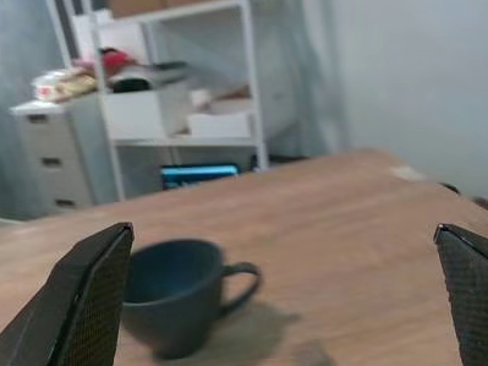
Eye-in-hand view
the cup width estimate: 8.9 cm
the cup camera depth: 32.9 cm
